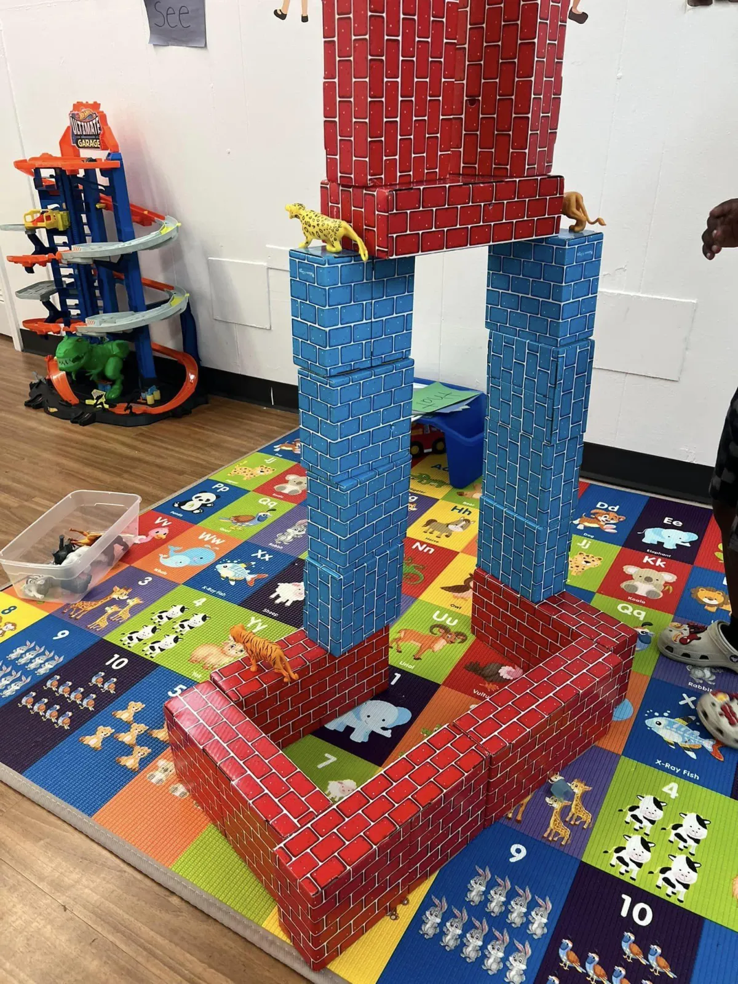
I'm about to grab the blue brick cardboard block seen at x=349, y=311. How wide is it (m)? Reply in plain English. Something like 0.15 m.
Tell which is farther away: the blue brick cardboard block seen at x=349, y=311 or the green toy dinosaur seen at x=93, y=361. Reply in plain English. The farther one is the green toy dinosaur.
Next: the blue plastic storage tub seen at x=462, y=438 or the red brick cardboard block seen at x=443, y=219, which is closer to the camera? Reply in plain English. The red brick cardboard block is nearer.
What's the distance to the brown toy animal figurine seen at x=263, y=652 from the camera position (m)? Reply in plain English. It's about 1.60 m away.
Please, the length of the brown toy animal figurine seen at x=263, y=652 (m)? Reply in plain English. About 0.12 m, I think.
